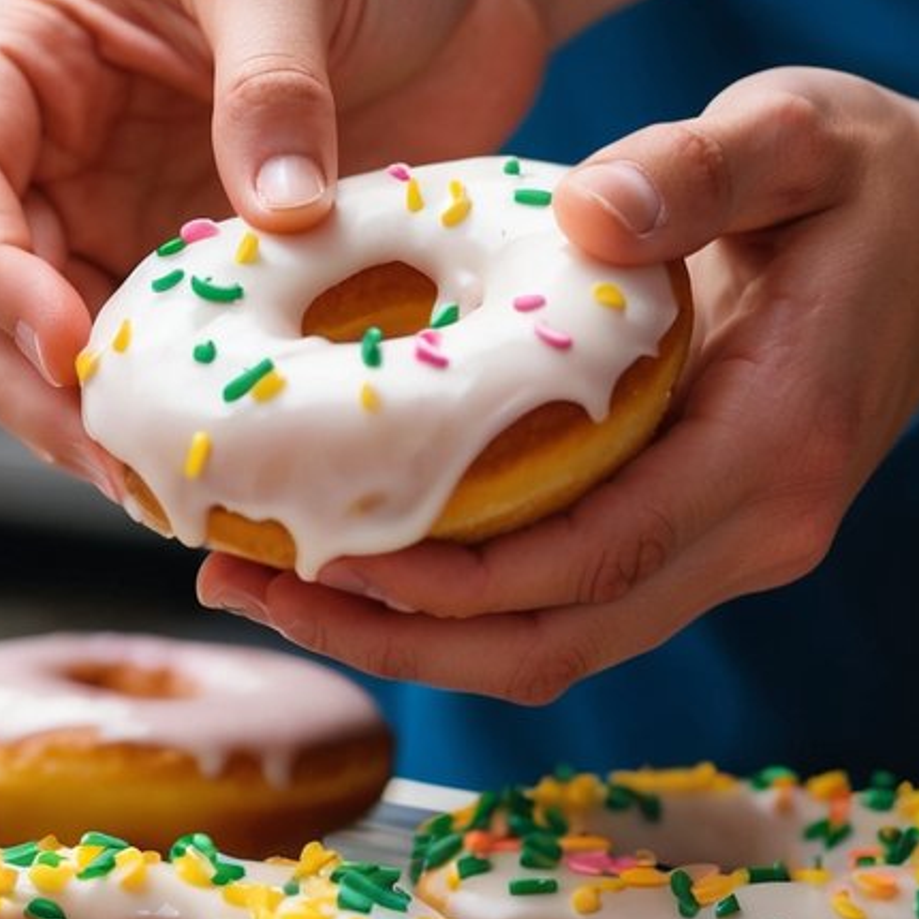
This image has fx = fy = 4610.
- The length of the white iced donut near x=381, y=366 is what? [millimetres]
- 80 mm
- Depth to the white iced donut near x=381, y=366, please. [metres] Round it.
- 0.60 m
